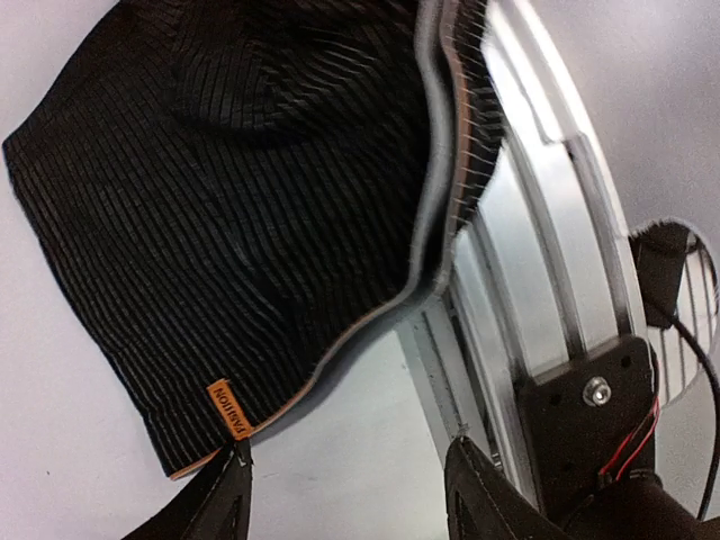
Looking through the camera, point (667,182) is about 14.4 cm away.
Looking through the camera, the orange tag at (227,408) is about 16.2 cm away.
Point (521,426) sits 15.1 cm from the camera.
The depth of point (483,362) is 15.6 cm.
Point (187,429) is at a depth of 16.0 cm.
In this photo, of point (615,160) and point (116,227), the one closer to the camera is point (615,160).
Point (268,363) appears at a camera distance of 16.4 cm.
